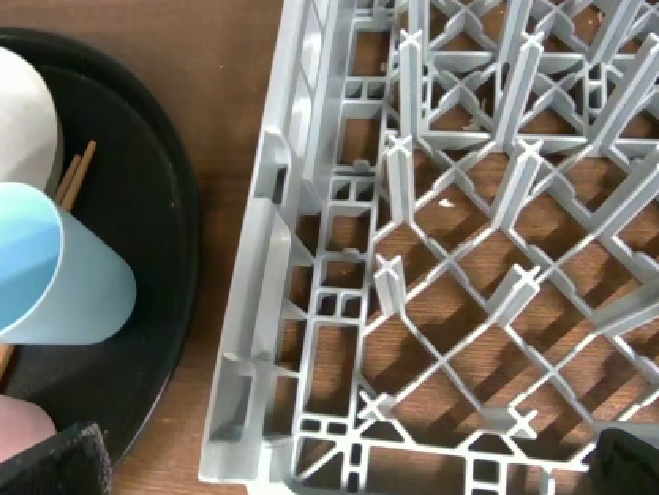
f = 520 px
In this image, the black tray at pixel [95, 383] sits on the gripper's left.
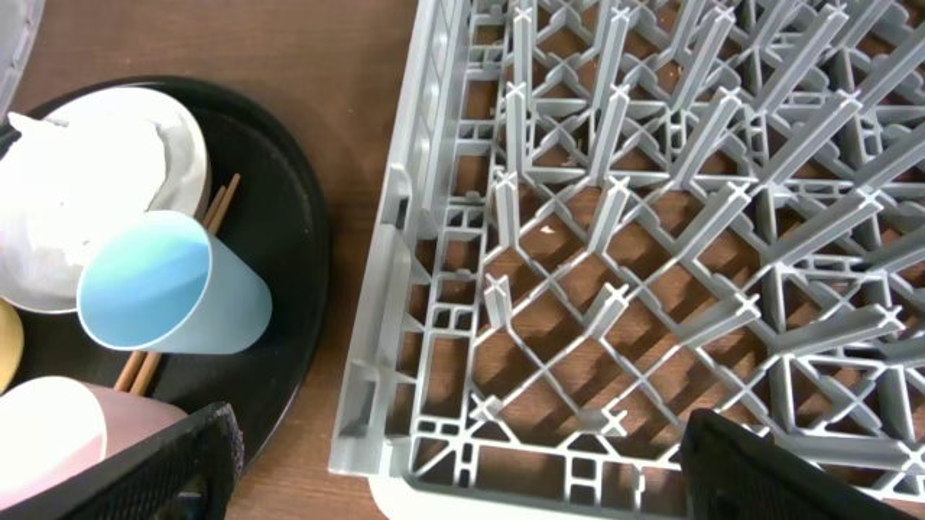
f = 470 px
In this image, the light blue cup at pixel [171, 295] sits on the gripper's left.
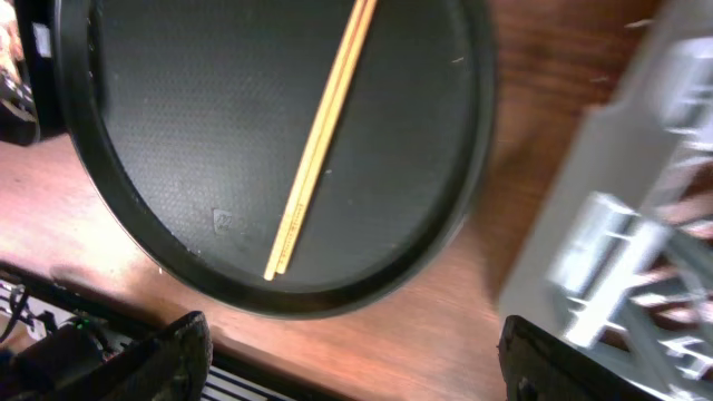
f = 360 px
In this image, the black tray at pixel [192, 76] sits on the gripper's left.
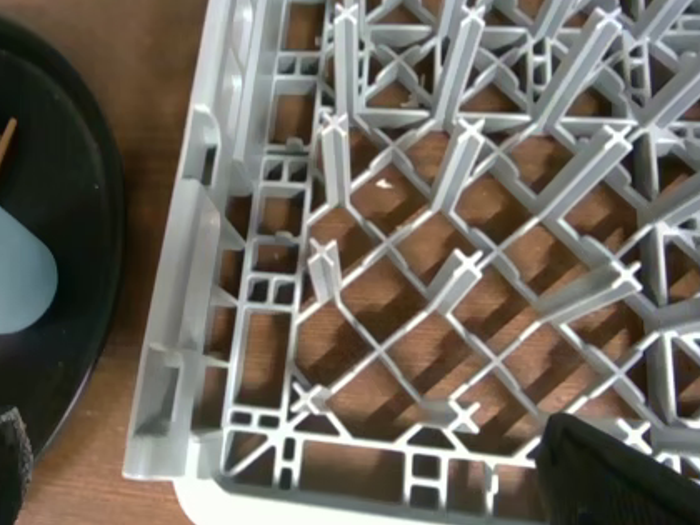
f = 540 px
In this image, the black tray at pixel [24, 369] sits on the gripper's left.
